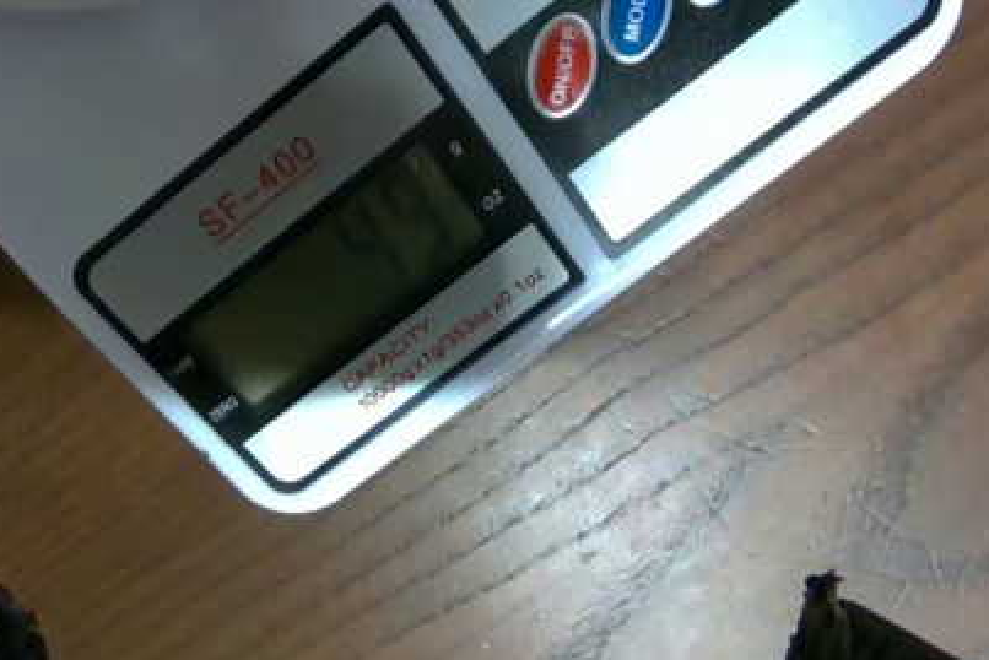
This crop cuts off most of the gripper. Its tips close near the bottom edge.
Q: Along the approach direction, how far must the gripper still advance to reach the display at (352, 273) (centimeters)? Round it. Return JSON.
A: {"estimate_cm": 6}
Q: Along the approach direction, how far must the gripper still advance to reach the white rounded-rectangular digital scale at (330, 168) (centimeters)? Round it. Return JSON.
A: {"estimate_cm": 6}
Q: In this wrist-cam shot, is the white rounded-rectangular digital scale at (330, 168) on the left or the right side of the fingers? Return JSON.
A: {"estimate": "left"}
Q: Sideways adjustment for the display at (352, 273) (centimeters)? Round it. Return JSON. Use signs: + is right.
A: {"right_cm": -1}
